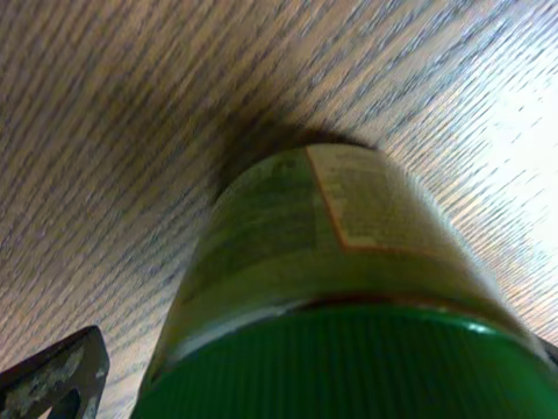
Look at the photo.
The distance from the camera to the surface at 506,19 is 8.1 cm.
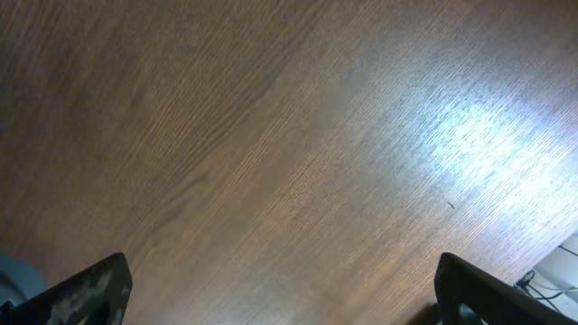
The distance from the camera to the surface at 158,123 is 27.2 cm.
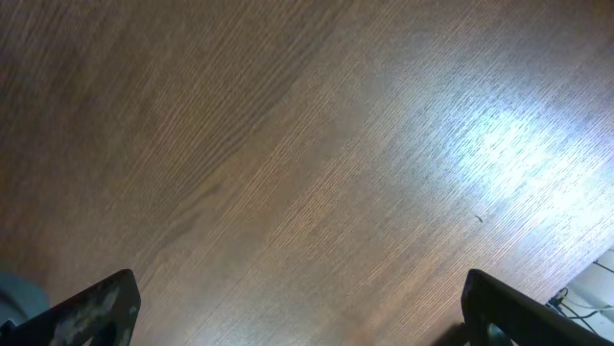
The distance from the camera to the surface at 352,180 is 29.6 cm.
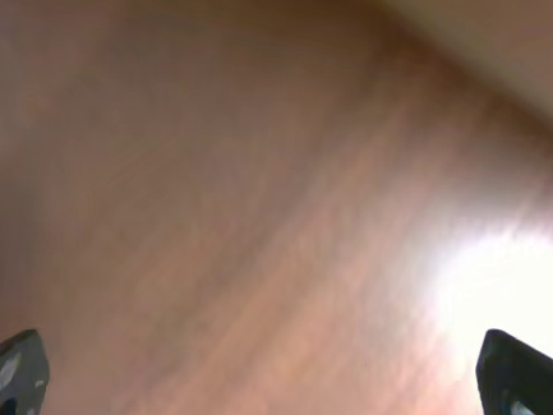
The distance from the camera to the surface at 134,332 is 41.0 cm.
